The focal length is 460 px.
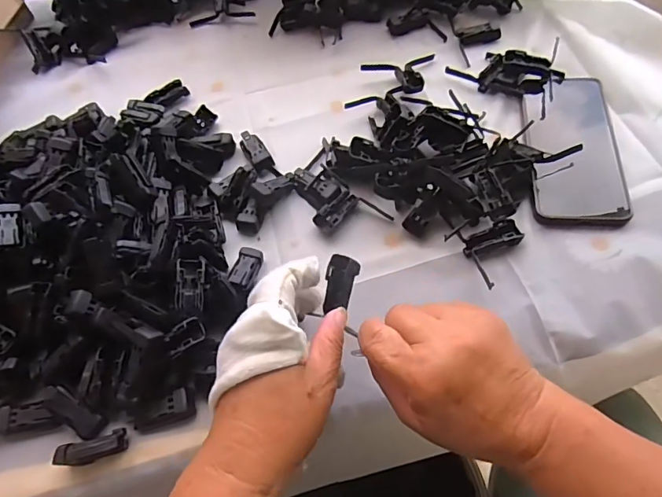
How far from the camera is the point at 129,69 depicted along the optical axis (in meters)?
0.545

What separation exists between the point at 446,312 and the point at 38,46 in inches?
22.93

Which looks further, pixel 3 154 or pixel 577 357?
pixel 3 154

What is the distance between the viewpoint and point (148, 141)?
44.0 centimetres

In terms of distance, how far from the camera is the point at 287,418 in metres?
0.251

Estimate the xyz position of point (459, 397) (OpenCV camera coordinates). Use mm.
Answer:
(69, 80, 249)

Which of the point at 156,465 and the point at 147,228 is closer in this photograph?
the point at 156,465

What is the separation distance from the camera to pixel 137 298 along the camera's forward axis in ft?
1.158

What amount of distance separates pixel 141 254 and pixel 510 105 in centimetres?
37.5

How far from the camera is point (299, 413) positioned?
10.11 inches

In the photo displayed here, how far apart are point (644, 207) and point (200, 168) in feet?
1.319

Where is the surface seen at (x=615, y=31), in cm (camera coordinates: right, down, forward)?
(30.9, -23.6, 50.2)

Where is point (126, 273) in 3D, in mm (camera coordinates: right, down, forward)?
(-163, 20, 369)

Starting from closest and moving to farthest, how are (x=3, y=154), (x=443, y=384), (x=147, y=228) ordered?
(x=443, y=384)
(x=147, y=228)
(x=3, y=154)

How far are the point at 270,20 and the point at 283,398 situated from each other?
18.73 inches

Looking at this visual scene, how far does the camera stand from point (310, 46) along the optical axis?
536mm

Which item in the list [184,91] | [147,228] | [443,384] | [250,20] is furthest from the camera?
[250,20]

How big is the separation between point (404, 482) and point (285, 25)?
0.520 meters

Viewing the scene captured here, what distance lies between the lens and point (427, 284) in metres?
0.394

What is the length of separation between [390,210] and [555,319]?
162 millimetres

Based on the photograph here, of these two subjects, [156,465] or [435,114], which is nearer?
[156,465]

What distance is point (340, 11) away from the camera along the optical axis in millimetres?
551

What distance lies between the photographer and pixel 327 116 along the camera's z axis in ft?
1.588
